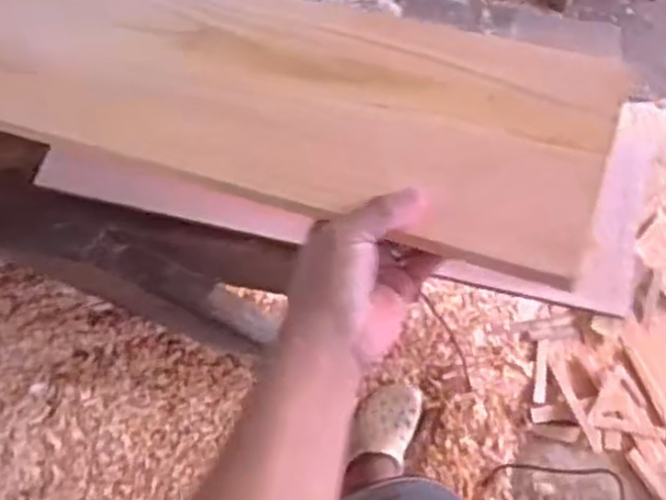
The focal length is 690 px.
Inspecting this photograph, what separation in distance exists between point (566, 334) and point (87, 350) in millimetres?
896

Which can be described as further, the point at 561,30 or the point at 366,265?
the point at 561,30

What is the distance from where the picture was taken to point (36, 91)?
602 mm

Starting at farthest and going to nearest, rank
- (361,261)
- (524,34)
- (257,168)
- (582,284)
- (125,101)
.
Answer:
(524,34) > (582,284) > (125,101) > (257,168) > (361,261)

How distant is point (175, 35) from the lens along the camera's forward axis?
2.000ft

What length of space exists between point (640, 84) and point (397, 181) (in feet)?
6.54

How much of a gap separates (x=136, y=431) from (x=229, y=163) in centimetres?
92.7

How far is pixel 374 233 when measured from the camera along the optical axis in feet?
1.49

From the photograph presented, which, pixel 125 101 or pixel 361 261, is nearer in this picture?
pixel 361 261

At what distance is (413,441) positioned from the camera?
131.9cm

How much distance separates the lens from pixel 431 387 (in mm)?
1313

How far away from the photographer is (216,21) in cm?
60.9

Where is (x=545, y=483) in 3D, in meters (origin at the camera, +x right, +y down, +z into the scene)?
(0.411, 0.445, 1.322)

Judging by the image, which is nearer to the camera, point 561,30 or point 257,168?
point 257,168

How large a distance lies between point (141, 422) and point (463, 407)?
0.58m

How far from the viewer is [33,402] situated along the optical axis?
127.4cm

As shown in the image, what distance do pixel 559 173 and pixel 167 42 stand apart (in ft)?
1.17

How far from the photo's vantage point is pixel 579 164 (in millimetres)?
457

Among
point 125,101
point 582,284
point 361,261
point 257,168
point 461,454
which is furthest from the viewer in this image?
point 461,454

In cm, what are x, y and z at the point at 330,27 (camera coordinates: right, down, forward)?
(-0.1, -19.1, 58.1)

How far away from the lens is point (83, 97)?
59.1 cm

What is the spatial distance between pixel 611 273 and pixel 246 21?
16.21 inches

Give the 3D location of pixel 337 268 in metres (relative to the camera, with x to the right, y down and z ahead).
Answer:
(0.005, 0.011, 0.447)
